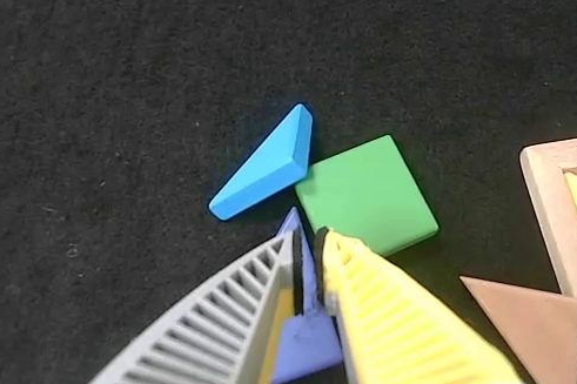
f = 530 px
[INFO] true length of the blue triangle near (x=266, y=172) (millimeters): 39
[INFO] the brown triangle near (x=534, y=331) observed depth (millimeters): 155
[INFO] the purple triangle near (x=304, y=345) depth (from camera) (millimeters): 149
